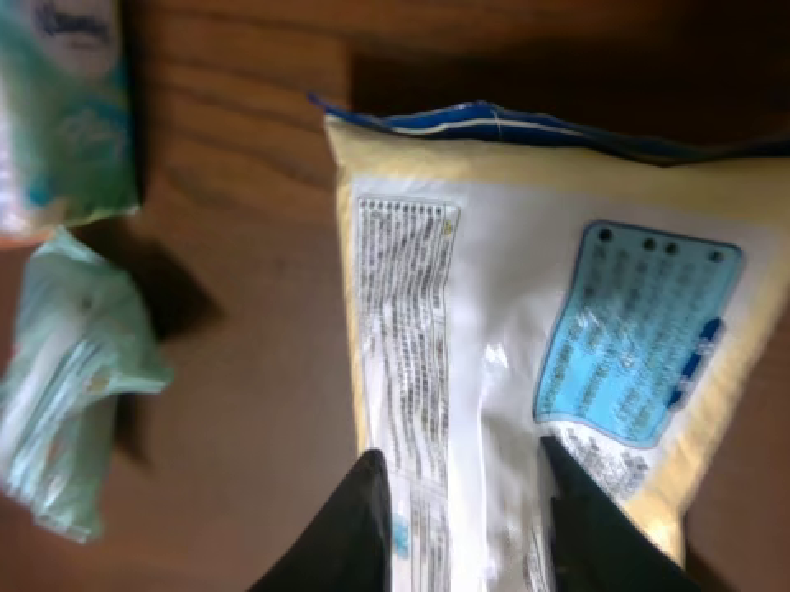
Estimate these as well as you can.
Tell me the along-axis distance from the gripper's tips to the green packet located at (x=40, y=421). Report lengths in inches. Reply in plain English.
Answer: The axial distance from the jaws to the green packet located at (x=40, y=421) is 3 in.
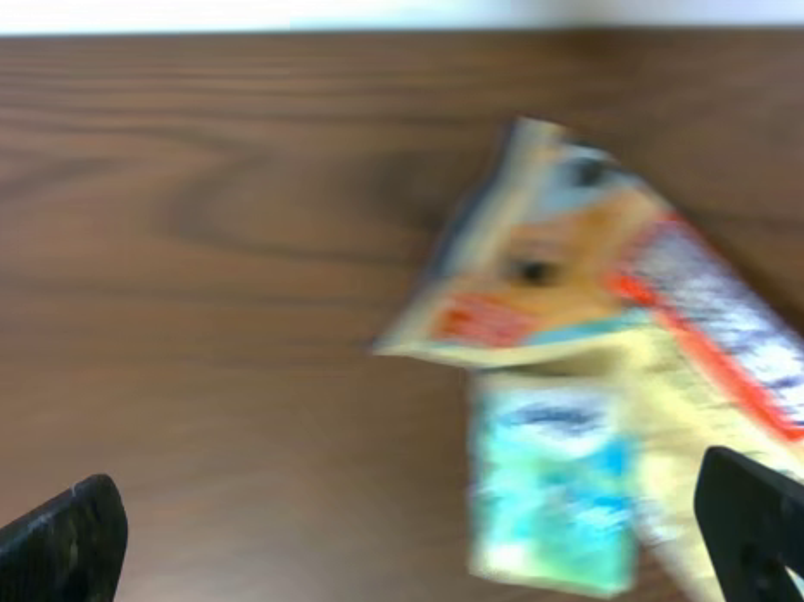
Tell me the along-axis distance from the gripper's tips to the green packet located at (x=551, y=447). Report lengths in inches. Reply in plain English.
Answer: The axial distance from the jaws to the green packet located at (x=551, y=447) is 5 in.
